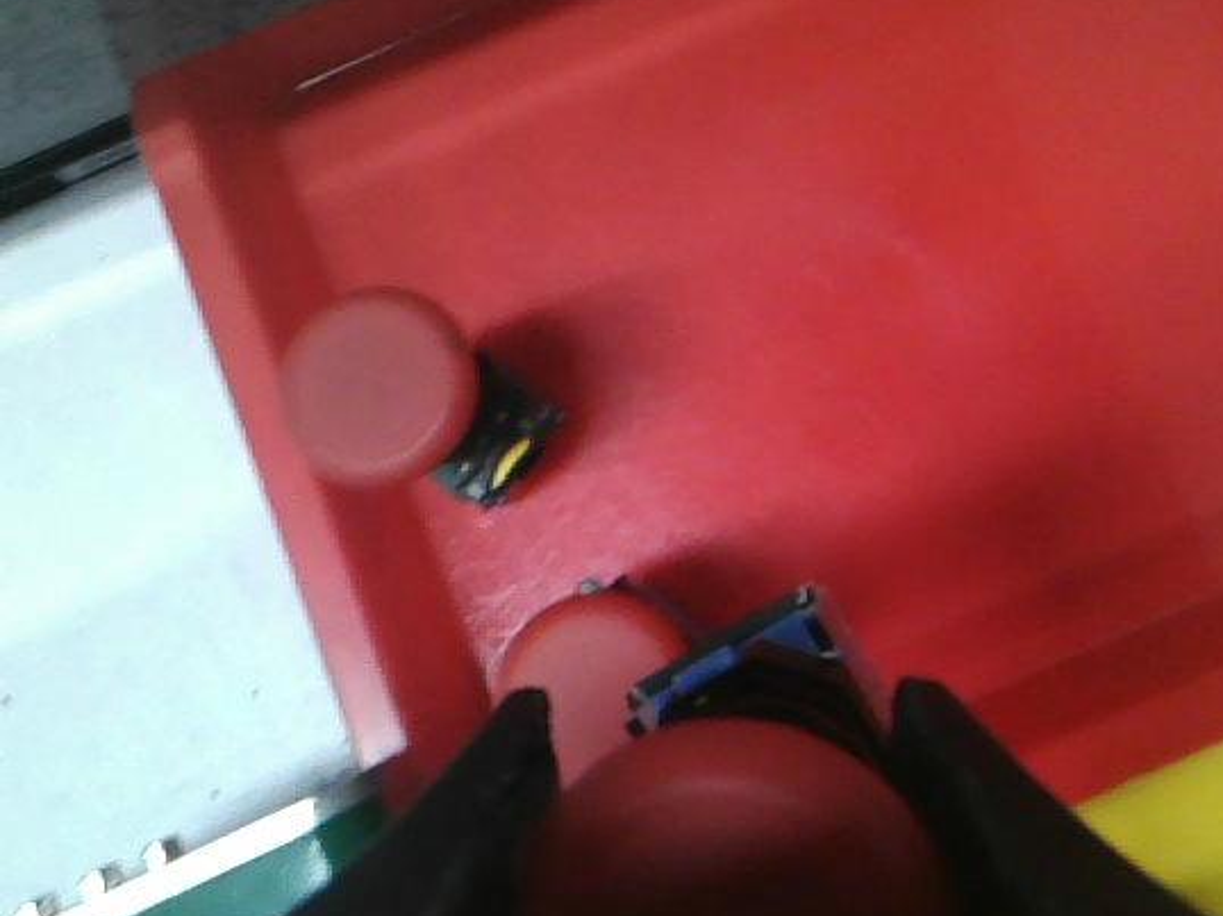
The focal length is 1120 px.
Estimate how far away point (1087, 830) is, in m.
0.085
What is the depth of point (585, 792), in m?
0.088
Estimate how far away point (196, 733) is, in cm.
28.8
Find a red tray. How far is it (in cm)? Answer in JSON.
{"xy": [996, 294], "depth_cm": 28.4}
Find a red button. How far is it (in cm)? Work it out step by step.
Position in the image: (380, 378)
Edge pixels: (286, 417), (472, 355)
Apparent size = √((472 − 286)² + (417 − 355)²) = 196 px
Physical size ≈ 3.7 cm
Depth = focal length × physical size ÷ apparent size = 1120 × 3.7 ÷ 196 = 21.1 cm
